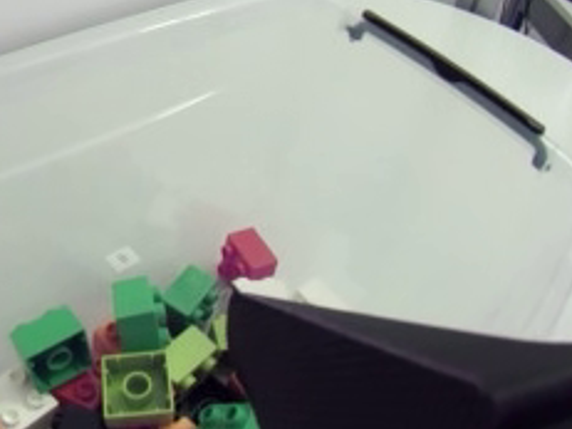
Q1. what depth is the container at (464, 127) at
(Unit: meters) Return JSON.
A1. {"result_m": 0.245}

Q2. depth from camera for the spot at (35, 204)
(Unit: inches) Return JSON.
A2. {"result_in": 8.3}

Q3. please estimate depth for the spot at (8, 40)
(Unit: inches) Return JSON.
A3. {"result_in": 19.0}

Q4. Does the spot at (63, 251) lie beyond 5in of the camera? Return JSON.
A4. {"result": true}

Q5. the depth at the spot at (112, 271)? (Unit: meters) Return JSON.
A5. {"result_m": 0.273}

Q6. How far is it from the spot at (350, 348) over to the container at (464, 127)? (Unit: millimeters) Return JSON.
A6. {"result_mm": 193}

